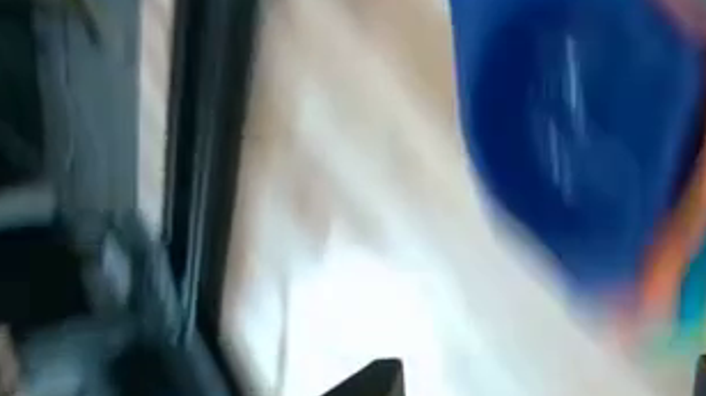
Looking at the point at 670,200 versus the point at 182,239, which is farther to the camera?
the point at 182,239

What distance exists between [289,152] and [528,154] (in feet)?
0.868

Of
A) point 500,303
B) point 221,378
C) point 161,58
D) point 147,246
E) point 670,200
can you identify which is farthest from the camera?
point 147,246

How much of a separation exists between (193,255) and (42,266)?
3.577 m

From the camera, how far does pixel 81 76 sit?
3.784 metres

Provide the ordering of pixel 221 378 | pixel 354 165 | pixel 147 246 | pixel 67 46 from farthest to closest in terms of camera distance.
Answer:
pixel 67 46
pixel 147 246
pixel 221 378
pixel 354 165

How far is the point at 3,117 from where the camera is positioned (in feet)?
12.502

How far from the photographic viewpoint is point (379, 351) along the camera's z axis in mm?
345

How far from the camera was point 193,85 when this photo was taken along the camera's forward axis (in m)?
0.447

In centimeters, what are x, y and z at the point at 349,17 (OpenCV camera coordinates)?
(0.0, -7.3, 31.2)

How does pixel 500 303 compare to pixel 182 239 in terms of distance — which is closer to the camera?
pixel 500 303

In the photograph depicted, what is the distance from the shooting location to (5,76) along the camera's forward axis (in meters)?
3.705

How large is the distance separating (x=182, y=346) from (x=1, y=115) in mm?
3582

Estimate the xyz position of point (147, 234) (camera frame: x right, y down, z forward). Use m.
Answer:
(-0.155, 0.030, 0.607)

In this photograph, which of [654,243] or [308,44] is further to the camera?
[308,44]

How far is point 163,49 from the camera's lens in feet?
1.654

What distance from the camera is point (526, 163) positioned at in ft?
0.439

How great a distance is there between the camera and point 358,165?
0.329 metres

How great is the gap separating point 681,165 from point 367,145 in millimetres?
222

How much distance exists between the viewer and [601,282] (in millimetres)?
117

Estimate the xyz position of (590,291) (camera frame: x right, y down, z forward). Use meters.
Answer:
(0.040, 0.016, 0.121)
